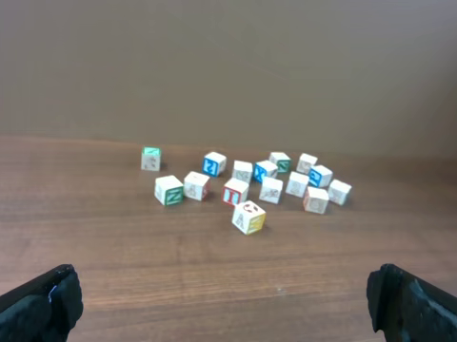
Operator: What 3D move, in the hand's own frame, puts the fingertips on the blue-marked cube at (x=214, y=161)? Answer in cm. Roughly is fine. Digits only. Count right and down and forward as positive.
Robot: (-3, 14, 41)
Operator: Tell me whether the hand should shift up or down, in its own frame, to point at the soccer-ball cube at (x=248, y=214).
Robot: down
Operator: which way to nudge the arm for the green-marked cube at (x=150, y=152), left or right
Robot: left
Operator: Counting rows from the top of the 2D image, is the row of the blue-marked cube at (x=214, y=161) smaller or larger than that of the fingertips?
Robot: Smaller.
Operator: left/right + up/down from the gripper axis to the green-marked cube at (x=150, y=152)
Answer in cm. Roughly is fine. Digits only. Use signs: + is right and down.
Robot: (-13, 12)
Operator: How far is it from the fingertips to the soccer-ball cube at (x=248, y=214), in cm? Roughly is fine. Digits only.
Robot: 31
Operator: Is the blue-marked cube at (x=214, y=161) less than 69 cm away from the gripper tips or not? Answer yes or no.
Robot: Yes.
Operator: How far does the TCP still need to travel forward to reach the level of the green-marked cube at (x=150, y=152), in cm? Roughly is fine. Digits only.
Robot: 40
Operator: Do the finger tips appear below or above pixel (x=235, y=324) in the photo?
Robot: Above.
